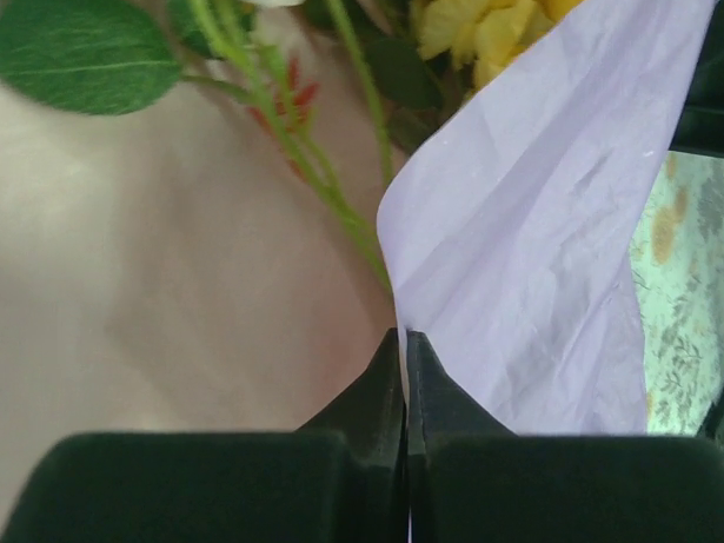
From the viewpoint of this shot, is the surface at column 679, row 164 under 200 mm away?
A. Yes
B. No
B

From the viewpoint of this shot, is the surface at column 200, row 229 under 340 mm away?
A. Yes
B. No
A

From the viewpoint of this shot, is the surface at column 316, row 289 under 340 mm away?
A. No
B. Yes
B

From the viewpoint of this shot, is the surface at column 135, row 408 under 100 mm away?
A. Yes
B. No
B

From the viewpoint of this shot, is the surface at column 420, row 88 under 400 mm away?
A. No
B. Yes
B

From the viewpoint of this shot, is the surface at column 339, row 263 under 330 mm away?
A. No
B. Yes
B

